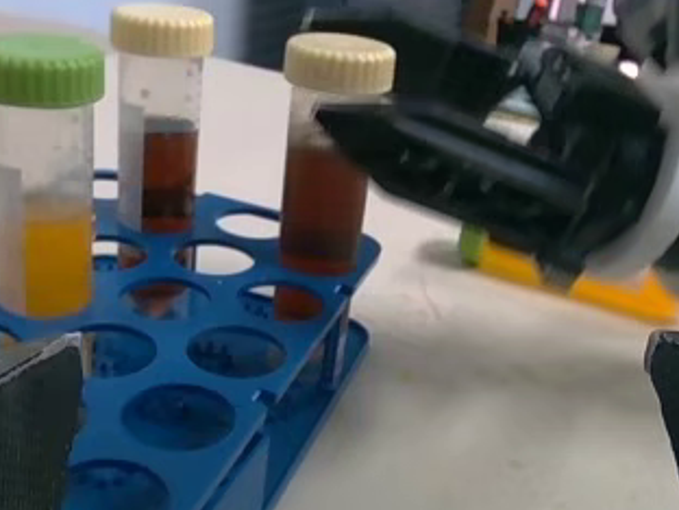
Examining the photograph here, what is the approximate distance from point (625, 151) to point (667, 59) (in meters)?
0.031

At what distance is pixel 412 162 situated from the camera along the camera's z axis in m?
0.247

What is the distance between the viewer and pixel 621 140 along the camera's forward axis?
255 millimetres

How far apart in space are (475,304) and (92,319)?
0.638 ft

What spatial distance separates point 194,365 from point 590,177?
12.6 centimetres

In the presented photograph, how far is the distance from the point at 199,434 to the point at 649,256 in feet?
0.475

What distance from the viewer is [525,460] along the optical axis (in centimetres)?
28.4

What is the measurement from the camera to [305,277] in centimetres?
28.6

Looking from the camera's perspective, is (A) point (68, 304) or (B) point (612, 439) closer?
(A) point (68, 304)

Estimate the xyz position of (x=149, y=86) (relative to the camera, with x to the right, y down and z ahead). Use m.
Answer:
(-0.063, -0.055, 0.281)

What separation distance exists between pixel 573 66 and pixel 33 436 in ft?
0.738

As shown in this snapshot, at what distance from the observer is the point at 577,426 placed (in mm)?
308

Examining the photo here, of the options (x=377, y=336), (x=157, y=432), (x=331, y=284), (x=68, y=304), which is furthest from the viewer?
(x=377, y=336)

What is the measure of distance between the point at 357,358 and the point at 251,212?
7.2 cm

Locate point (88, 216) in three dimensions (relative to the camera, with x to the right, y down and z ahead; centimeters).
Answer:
(-7.2, -1.1, 24.2)

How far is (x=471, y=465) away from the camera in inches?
10.98

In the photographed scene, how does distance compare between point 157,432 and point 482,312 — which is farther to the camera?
point 482,312

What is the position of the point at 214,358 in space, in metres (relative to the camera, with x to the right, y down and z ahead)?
(-0.037, 0.030, 0.251)

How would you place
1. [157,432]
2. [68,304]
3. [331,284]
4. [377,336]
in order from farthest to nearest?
[377,336]
[331,284]
[68,304]
[157,432]

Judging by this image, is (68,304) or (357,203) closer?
(68,304)

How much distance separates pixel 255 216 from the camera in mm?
355

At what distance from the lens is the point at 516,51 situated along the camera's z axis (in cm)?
29.7

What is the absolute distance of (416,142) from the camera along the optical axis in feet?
0.795
